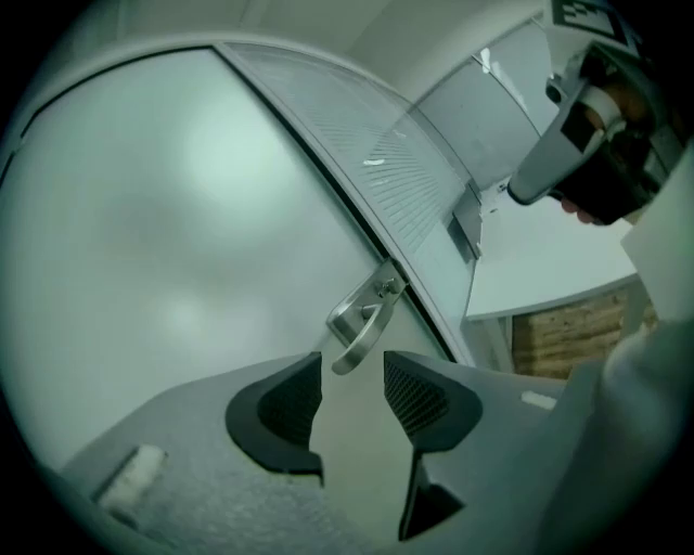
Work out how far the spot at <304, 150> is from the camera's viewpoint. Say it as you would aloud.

Twelve inches.

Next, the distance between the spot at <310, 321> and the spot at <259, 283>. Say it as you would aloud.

Three inches.

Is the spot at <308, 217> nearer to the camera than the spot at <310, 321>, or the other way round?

The spot at <310, 321>.

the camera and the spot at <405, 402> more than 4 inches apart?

No.

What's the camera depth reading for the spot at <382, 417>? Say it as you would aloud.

Nine inches.

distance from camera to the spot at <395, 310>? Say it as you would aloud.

Thirteen inches.

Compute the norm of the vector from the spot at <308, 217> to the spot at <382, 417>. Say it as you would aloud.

Fifteen inches.

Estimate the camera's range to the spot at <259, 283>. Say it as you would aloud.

Eight inches.

